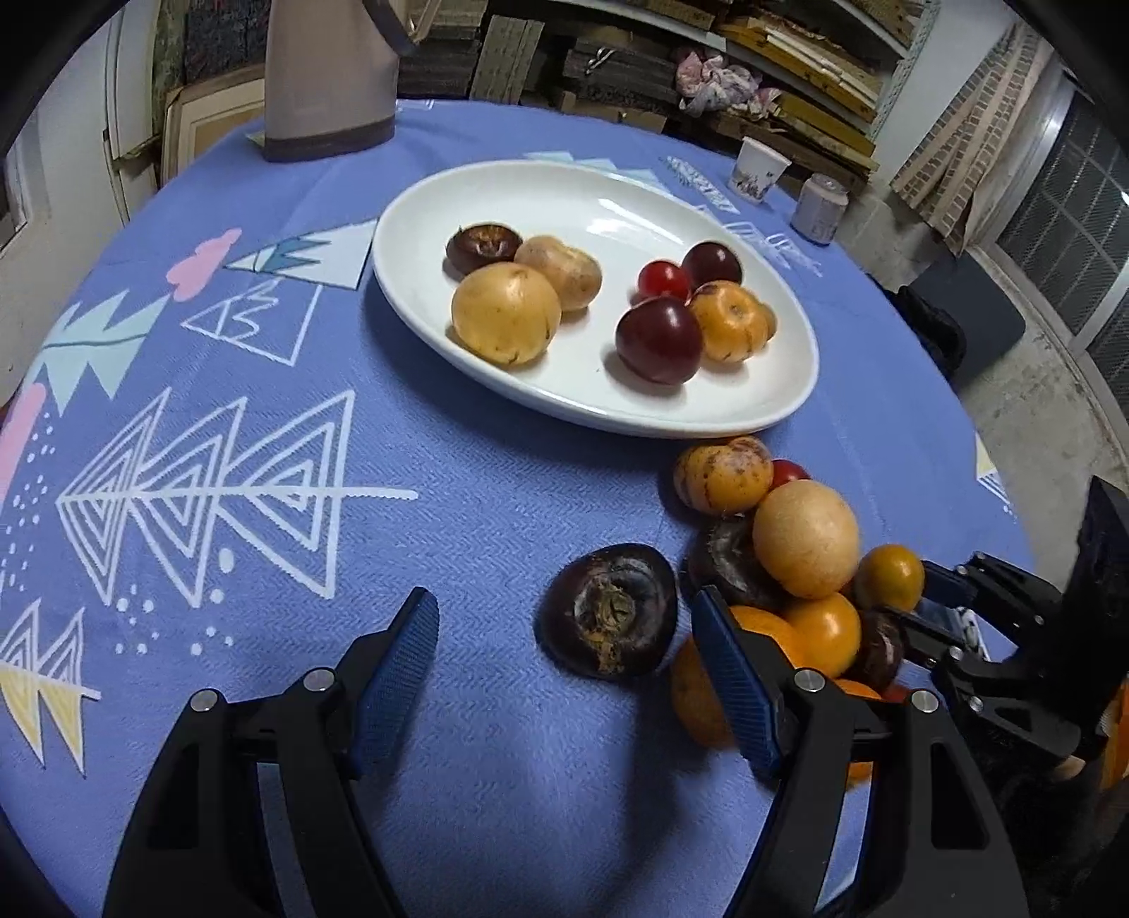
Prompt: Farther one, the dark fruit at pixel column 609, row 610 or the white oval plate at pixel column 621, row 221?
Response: the white oval plate

